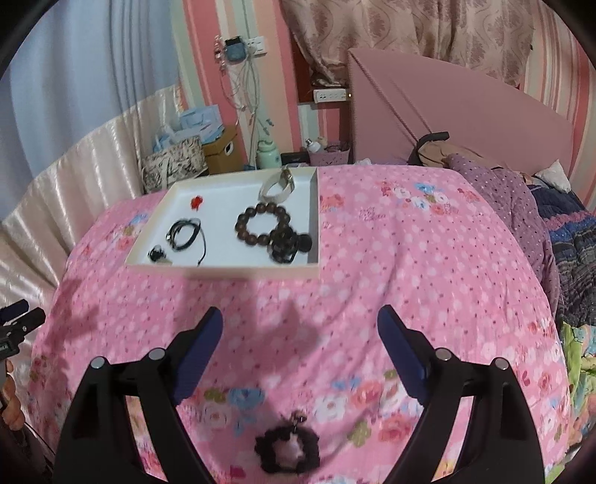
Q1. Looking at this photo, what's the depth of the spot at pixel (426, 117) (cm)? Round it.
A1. 81 centimetres

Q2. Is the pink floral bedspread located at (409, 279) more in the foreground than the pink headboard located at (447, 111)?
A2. yes

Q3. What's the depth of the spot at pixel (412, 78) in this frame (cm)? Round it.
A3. 71 centimetres

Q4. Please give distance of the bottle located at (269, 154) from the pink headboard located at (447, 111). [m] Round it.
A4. 0.89 metres

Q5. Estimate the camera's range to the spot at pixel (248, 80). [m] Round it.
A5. 0.83 metres

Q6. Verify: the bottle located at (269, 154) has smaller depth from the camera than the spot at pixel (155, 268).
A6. no

